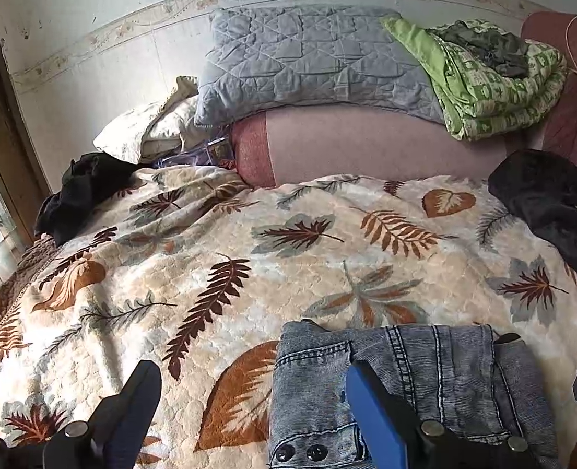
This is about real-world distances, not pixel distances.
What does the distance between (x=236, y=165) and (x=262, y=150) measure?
0.087 metres

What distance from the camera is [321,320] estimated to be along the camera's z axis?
0.376 metres

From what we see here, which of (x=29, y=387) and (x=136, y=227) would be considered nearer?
(x=29, y=387)

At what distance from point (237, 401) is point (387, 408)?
23.9 cm

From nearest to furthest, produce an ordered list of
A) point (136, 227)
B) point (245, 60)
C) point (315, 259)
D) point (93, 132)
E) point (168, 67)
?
point (315, 259)
point (136, 227)
point (245, 60)
point (168, 67)
point (93, 132)

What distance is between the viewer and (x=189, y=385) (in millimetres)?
300

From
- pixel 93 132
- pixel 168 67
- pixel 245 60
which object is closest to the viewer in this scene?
pixel 245 60

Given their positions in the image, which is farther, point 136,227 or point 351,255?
point 136,227

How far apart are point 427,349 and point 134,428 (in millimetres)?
254

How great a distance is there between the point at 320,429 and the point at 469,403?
5.21 inches

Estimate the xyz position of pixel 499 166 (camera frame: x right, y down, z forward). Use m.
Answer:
(0.503, -0.179, 0.632)

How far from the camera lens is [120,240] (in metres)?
0.539

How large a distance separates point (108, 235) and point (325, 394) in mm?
582

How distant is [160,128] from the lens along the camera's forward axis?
75.0cm

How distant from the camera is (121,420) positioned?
69 millimetres

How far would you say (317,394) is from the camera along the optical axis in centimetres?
24.6

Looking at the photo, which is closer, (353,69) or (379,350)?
(379,350)

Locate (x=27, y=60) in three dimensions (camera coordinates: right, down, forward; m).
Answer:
(-1.010, -0.779, 0.839)

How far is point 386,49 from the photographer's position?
664mm

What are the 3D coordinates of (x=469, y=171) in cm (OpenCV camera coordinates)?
(45.9, -17.3, 71.2)

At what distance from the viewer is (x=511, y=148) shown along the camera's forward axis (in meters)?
0.677

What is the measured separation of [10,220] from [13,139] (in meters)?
0.326

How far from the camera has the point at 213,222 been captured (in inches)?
23.96
